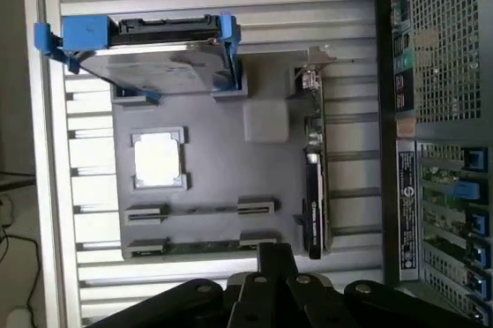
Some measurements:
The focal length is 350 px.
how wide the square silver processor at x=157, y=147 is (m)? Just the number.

0.047

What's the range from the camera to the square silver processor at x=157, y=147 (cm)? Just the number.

34.2

